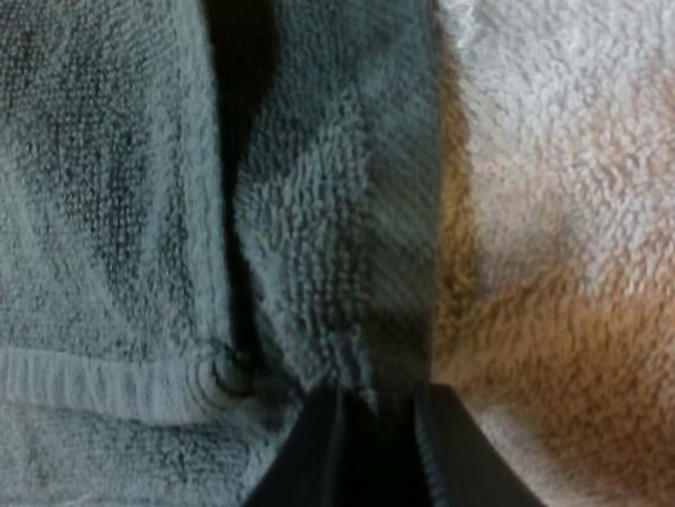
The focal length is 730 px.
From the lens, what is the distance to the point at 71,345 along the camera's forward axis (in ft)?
0.617

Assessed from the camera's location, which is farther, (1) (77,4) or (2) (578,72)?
(1) (77,4)

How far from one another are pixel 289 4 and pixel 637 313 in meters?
0.090

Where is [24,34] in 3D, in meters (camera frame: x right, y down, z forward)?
(-0.076, -0.054, 0.182)

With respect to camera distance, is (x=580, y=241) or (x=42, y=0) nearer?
(x=580, y=241)

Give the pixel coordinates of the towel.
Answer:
(324, 227)

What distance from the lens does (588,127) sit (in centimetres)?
12.5

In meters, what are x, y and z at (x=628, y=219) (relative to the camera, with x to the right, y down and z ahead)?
(0.049, -0.006, 0.125)

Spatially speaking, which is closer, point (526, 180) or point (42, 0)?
point (526, 180)

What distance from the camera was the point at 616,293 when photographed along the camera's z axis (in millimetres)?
127

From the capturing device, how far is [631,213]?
12.4 centimetres

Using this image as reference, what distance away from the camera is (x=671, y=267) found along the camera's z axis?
12.3 centimetres

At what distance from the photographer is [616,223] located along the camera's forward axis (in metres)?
0.125

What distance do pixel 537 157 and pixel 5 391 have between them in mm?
149

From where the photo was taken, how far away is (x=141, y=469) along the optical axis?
0.178m

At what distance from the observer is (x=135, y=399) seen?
177mm

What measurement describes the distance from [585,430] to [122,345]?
0.357ft

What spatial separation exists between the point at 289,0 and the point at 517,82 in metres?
0.052
